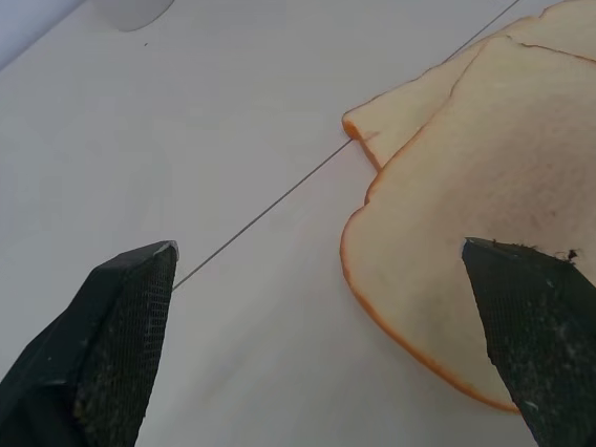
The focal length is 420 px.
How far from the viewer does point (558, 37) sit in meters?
0.185

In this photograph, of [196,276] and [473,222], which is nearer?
[473,222]

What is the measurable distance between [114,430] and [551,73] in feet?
0.667

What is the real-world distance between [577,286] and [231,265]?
0.160 meters

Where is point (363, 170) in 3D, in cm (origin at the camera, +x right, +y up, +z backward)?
(3.2, 2.6, -20.3)

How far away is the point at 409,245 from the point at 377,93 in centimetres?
9.9

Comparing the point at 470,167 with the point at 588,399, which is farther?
the point at 470,167

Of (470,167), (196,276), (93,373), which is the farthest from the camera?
(196,276)

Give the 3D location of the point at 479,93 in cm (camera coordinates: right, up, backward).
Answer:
(8.1, 5.8, -18.6)

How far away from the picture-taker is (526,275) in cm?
7.6

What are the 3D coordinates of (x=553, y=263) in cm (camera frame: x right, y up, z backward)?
(4.6, -0.7, -7.6)

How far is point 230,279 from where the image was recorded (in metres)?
0.204

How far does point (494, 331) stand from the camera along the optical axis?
8.8cm

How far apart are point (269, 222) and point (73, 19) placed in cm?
38.8

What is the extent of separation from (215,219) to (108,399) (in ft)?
0.548

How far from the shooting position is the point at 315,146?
0.732 feet

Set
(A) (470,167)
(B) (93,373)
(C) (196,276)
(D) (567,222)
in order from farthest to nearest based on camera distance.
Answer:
(C) (196,276), (A) (470,167), (D) (567,222), (B) (93,373)

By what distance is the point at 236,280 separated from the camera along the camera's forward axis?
202mm

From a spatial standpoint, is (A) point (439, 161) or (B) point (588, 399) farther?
(A) point (439, 161)

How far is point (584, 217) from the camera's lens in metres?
0.147

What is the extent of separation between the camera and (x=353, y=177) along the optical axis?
202mm

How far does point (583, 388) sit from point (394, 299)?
0.306ft

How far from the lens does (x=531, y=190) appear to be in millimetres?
157
